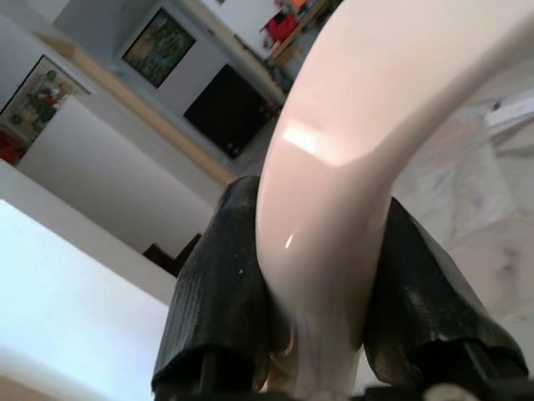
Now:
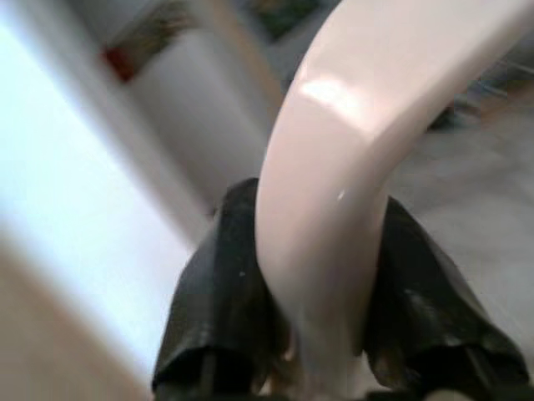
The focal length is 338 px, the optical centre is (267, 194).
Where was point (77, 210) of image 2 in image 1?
[5, 270]
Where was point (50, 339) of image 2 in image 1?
out of view
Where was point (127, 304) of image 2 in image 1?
[75, 342]
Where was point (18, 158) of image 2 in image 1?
out of view
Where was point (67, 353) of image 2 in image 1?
out of view
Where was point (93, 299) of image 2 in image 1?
[41, 350]
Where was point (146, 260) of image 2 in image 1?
[84, 294]
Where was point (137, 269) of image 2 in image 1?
[77, 305]
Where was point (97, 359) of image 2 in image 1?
out of view
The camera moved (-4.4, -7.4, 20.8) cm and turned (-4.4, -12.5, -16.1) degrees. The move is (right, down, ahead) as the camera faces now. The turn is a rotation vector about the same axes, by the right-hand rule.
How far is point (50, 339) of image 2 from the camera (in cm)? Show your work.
Same point in image 1: out of view, so can't triangulate
Depth by eye ≈ 84.7 cm
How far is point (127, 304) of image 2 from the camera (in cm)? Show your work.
Same point in image 1: (75, 342)
Lens distortion: small
Without the rotation = (75, 342) rotated by (4.4, 12.5, 16.1) degrees = (140, 258)
Shift in y = 258 − 304 = -46 px
Pixels from centre = 258 − 194 = 64 px
Depth = (focal length × move down − pixels from centre × move ahead) / shift = (338 × (-7.4) − 64 × 20.8) / (-46) = (-2501.2 − 1331.2) / (-46) = -3832.4 / (-46) = 83.3 cm
